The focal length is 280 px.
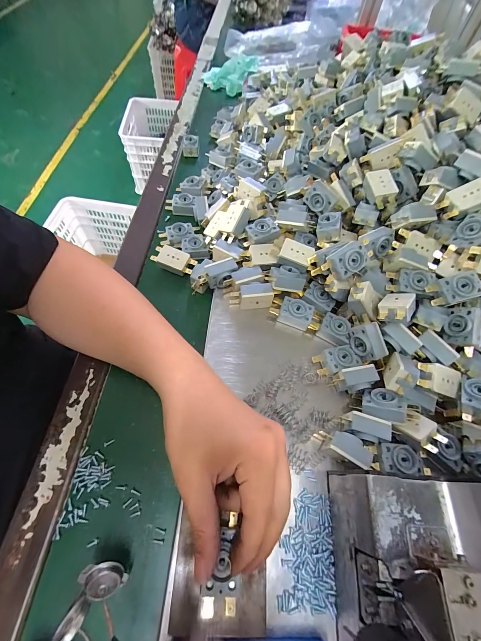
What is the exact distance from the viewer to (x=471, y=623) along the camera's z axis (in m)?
0.137

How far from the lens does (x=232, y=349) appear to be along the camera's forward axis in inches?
11.99

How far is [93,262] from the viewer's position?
0.301m

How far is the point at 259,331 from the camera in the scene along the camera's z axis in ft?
1.060

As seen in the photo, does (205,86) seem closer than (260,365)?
No

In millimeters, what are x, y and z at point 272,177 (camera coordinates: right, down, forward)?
(44, -197, 386)

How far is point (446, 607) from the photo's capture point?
14.0cm

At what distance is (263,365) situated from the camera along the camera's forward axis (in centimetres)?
29.6

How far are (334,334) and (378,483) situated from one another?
15.7cm

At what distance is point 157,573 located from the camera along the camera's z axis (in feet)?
0.746

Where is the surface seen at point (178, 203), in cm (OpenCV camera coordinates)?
(-9.3, -17.6, 42.2)

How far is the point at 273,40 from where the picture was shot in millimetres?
712

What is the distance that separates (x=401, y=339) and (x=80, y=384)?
33.3 cm

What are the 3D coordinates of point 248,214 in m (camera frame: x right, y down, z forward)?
(0.010, -0.134, 0.353)

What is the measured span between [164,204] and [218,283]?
19.5cm

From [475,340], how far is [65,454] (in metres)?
0.406

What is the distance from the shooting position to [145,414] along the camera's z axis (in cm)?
28.6

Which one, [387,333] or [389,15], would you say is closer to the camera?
[387,333]

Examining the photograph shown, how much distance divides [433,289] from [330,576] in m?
0.274

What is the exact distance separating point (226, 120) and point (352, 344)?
49.7 cm

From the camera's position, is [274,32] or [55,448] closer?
[55,448]

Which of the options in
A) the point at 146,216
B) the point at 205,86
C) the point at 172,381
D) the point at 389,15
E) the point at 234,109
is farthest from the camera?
the point at 389,15

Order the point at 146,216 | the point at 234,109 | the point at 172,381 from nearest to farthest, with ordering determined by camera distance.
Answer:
the point at 172,381 < the point at 146,216 < the point at 234,109
